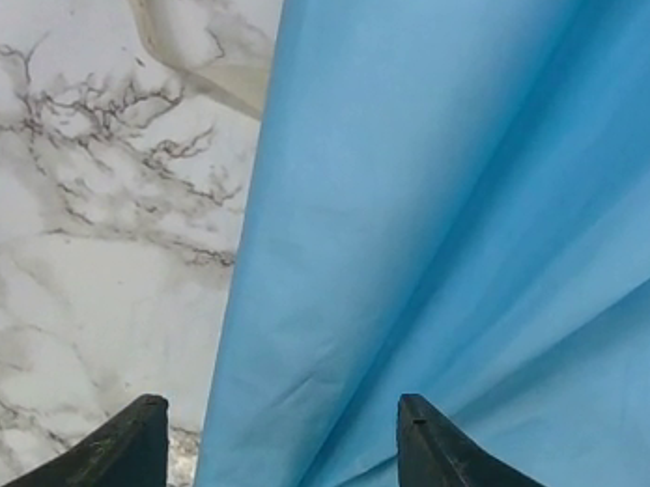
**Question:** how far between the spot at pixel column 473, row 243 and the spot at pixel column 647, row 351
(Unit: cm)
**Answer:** That's roughly 6.8 cm.

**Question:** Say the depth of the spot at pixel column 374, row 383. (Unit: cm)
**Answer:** Roughly 26.1 cm from the viewpoint.

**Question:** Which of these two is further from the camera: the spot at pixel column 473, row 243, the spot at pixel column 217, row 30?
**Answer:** Looks like the spot at pixel column 217, row 30.

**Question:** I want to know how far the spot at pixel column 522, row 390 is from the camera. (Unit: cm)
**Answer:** Depth: 24.1 cm.

